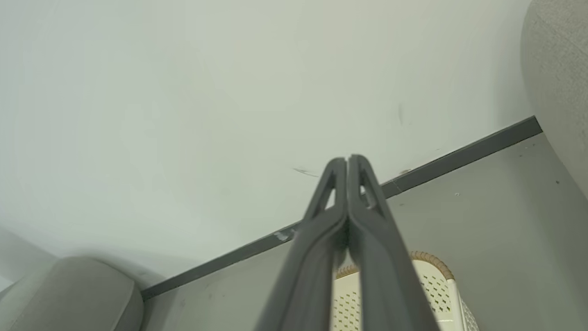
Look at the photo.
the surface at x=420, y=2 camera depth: 48.8 cm
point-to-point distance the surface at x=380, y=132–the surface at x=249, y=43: 29.0 cm
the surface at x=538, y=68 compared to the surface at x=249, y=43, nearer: The surface at x=538, y=68
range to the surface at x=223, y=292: 97.4 cm
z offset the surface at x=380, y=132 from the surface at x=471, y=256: 10.3 cm
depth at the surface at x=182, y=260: 107.7 cm
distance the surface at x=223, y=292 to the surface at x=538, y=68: 90.1 cm
